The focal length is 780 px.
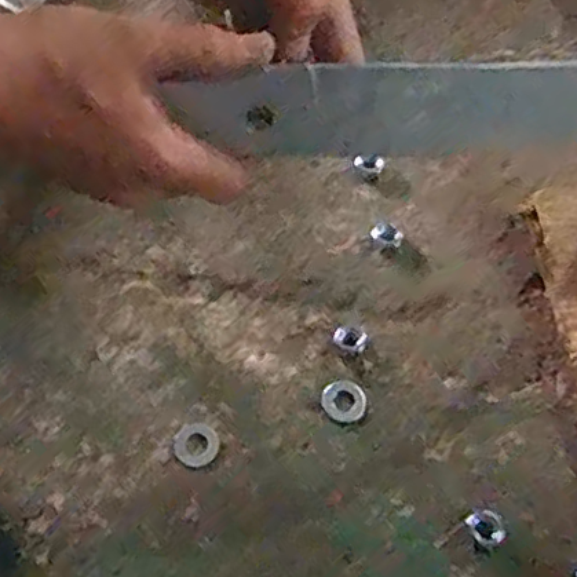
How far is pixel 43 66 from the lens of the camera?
1.033 feet

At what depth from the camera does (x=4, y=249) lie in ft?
1.66

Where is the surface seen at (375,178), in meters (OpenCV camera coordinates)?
(0.060, -0.076, 0.538)

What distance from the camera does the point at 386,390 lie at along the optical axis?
46.9 centimetres

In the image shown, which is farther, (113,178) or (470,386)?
(470,386)

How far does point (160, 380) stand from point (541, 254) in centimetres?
25.6

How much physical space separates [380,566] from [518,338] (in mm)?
163

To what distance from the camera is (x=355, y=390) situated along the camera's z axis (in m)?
0.47

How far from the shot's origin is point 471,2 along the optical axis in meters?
0.65

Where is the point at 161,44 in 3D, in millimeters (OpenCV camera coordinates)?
(-55, -106, 335)

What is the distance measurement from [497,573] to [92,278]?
0.30 metres

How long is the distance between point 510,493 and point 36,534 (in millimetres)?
261

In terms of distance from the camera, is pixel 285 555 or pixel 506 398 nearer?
pixel 285 555

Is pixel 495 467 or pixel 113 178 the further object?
pixel 495 467

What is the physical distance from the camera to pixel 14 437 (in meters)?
0.45

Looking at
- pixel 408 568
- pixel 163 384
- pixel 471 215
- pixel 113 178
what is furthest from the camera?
pixel 471 215

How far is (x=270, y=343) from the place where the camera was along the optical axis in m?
0.48

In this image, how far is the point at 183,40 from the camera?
0.34 metres

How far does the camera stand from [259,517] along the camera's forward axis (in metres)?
0.43

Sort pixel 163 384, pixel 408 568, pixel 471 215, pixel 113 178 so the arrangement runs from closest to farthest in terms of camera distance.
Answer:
pixel 113 178, pixel 408 568, pixel 163 384, pixel 471 215

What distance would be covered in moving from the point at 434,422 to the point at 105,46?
27.9 cm

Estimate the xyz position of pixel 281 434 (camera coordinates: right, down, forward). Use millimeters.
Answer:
(-4, 85, 454)
